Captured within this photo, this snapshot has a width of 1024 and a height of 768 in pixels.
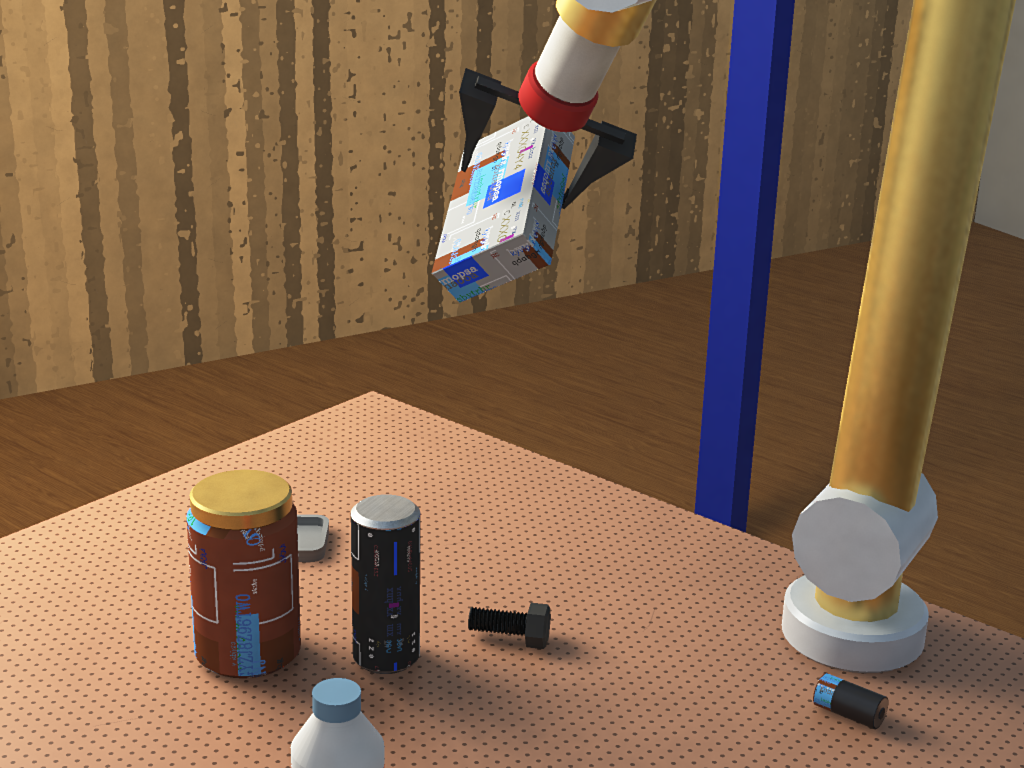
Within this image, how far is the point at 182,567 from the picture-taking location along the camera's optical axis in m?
1.397

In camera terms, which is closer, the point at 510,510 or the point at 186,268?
the point at 510,510

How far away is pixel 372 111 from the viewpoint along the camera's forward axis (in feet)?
13.022

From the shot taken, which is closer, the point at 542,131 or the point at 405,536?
the point at 405,536

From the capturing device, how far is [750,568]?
55.98 inches

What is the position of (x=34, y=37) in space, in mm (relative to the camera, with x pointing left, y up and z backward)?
(1037, 752, -3478)

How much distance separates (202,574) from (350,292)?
2937 millimetres

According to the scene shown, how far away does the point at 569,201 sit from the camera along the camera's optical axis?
134.1 cm

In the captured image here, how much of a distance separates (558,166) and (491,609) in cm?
37.6

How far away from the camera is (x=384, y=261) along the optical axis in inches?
162.84

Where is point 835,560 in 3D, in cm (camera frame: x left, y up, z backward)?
(-25.2, -13.8, -124.9)

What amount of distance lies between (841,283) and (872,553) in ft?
11.524

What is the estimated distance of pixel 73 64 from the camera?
139.46 inches

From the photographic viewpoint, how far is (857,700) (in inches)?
47.02

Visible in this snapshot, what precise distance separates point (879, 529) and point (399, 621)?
0.374 meters

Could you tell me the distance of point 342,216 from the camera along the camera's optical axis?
402.7 cm
